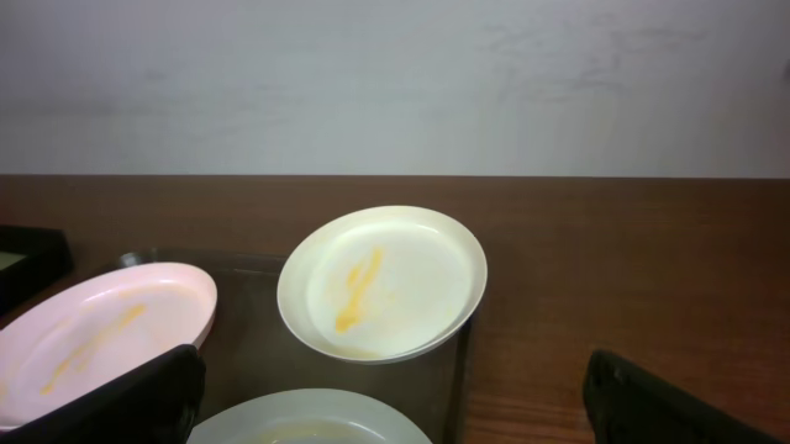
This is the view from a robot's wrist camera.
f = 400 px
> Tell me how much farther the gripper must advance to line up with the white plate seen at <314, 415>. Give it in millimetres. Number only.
114
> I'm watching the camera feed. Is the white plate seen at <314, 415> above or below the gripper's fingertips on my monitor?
below
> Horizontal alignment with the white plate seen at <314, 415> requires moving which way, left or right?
left
